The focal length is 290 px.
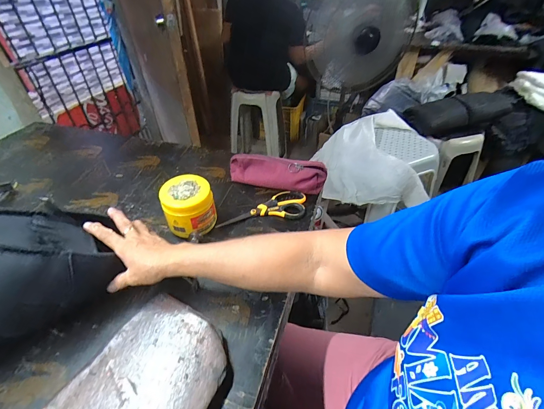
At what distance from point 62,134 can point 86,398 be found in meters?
0.86

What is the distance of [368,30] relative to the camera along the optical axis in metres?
1.04

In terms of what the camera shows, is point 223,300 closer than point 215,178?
Yes

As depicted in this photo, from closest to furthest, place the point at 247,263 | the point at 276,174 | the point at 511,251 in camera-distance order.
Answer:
the point at 511,251, the point at 247,263, the point at 276,174

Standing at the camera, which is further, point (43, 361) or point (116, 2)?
point (116, 2)

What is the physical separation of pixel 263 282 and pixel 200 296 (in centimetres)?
13.6

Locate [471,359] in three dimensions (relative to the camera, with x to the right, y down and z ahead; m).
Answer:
(0.141, 0.109, 0.203)

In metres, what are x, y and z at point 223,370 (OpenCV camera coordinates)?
(-0.063, 0.214, 0.371)

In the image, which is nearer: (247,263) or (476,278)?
(476,278)

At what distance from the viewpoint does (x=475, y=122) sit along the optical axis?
1.10m

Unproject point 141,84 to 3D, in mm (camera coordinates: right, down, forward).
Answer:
(-931, -859, 2057)

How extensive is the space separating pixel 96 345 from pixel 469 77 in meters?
1.92

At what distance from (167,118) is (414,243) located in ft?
6.07

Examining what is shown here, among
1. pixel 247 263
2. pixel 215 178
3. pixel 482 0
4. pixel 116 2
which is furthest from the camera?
pixel 116 2

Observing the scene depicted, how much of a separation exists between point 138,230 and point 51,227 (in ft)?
0.38

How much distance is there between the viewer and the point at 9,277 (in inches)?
13.57

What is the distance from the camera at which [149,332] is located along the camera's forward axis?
41.0 cm

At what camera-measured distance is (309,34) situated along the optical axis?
1.71 metres

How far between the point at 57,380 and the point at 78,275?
0.14m

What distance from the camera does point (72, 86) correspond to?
169.3 centimetres

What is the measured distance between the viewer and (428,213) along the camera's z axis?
0.26 metres

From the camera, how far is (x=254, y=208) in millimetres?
615

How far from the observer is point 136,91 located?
207.8 centimetres
